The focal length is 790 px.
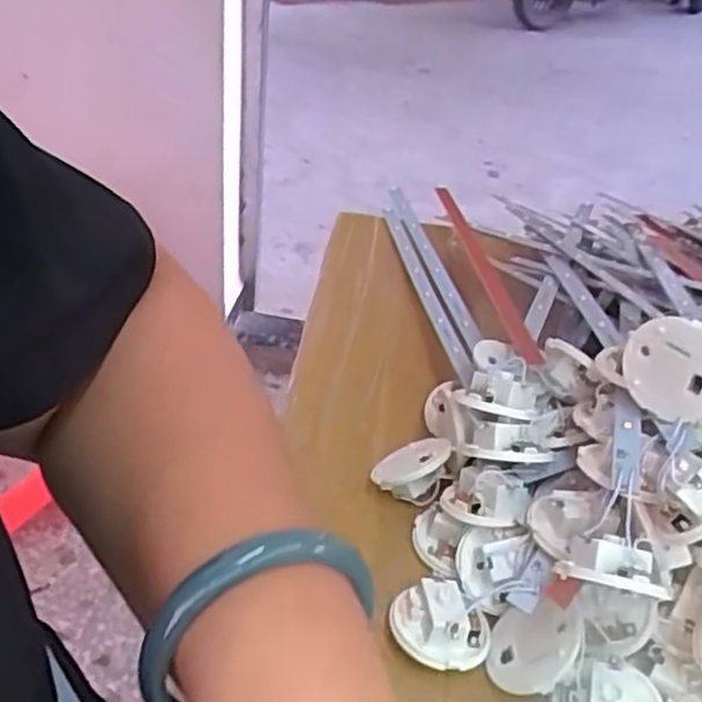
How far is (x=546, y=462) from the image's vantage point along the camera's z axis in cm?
32.6

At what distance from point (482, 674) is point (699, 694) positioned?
0.075 m

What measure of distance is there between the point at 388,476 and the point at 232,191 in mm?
1308

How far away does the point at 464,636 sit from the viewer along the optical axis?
0.294 m

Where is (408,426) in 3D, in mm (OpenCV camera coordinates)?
(29, 38, 397)

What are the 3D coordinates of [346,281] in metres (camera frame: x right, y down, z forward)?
(-0.003, -0.045, 0.505)

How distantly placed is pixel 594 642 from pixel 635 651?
16 millimetres

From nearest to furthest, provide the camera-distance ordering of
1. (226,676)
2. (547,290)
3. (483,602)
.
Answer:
1. (226,676)
2. (483,602)
3. (547,290)

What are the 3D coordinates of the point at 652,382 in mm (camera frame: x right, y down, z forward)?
(114, 12, 302)

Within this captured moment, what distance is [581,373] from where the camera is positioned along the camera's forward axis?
0.353 m

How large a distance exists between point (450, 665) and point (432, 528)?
0.063 meters

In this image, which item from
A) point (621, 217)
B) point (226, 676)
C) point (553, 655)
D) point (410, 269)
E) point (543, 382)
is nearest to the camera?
point (226, 676)

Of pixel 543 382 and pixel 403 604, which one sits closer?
pixel 403 604

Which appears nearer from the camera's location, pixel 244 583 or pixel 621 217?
pixel 244 583

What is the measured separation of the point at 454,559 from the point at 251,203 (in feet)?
4.556

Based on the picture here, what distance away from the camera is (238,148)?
60.72 inches

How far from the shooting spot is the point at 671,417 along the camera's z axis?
29.8 centimetres

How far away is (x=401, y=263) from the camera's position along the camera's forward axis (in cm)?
50.9

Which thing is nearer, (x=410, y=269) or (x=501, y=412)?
(x=501, y=412)

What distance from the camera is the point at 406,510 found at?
35.8cm

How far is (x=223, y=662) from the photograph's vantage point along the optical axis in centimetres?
19.6

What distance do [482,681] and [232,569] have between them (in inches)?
4.99

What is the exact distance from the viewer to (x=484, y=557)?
31.2cm
